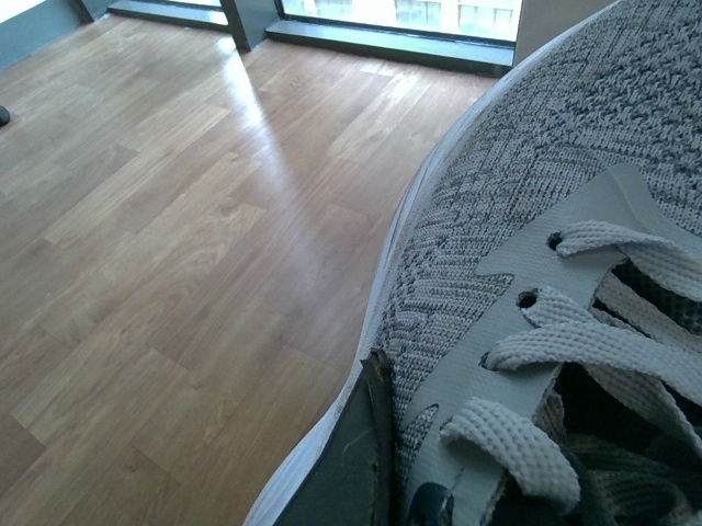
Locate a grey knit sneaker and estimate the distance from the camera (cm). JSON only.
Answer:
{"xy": [514, 186], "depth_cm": 9.7}

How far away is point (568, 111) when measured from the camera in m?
0.104

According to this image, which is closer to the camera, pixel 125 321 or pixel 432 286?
pixel 432 286

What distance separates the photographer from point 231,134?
1271 mm

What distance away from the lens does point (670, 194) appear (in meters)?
0.083

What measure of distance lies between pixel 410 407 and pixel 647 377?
4.1 centimetres

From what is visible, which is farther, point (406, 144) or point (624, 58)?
point (406, 144)

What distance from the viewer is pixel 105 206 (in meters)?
1.143

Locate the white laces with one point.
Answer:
(572,350)

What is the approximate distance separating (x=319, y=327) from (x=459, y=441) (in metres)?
0.763

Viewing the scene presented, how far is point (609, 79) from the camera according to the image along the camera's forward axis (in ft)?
0.343

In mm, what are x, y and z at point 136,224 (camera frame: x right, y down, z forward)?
(-534, -110, 1083)

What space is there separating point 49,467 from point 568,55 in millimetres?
943

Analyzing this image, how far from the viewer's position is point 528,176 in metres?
0.097

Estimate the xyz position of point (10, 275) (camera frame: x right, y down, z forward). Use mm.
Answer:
(-820, 18, 1043)

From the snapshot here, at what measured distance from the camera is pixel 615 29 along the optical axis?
11.4 cm

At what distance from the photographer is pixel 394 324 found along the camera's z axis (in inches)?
3.71

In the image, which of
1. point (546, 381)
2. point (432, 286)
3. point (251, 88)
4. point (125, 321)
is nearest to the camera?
point (546, 381)

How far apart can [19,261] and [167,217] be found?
378 millimetres
